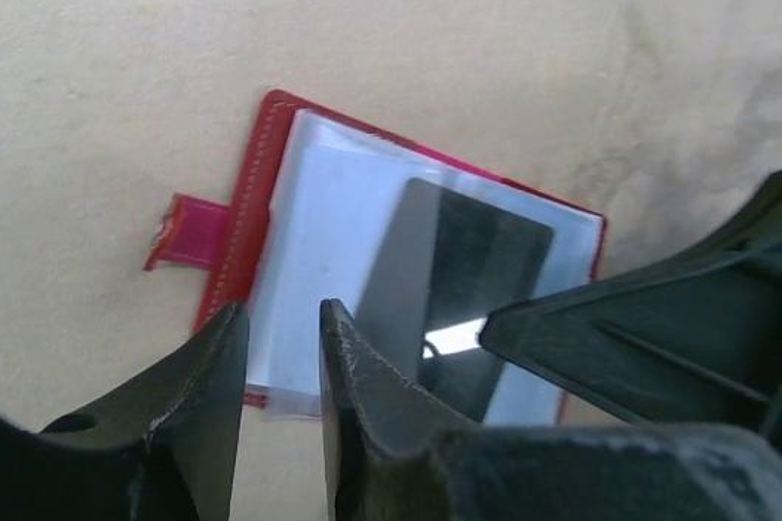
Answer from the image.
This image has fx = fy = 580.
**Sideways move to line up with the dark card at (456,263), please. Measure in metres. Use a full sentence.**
Relative to the jaws, the side-to-side position of the dark card at (456,263) is 0.061 metres to the right.

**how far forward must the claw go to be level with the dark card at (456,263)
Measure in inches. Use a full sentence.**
Depth-wise, along the approach, the dark card at (456,263) lies in front of the fingers by 2.0 inches.

